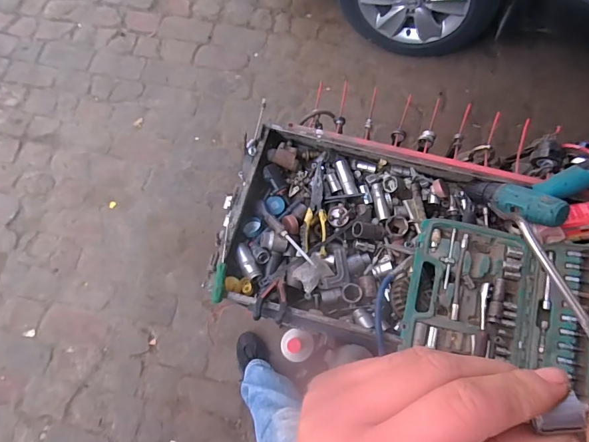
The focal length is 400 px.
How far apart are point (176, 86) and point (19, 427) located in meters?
1.345

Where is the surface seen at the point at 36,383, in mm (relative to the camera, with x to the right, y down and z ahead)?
(-830, 528, 1365)

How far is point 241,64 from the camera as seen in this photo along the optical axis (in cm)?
174.0

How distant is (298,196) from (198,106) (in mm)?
1075

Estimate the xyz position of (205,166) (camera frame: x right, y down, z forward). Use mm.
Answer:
(-344, -211, 1622)

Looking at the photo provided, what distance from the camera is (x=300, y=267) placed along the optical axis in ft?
2.368

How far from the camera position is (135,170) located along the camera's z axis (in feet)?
5.398

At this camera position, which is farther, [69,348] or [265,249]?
[69,348]

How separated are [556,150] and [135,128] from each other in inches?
59.64

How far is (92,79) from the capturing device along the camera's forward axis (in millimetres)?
1826

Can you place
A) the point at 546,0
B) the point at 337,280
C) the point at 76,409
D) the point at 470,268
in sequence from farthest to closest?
the point at 76,409 → the point at 546,0 → the point at 337,280 → the point at 470,268

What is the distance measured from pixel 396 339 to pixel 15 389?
1.349 m

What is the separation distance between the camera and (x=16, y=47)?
1.961 meters

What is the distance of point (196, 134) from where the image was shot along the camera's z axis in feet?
5.459

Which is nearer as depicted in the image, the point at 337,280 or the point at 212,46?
the point at 337,280

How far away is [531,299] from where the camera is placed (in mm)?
624

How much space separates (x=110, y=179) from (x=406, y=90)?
48.52 inches

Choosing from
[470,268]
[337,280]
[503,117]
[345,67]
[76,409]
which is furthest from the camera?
[345,67]

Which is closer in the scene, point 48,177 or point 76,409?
point 76,409

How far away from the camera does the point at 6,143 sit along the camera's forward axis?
180.9 centimetres

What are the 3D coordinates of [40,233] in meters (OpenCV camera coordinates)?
(-0.964, 0.050, 1.630)

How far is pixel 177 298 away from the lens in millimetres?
1461

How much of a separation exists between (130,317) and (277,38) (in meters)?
1.258
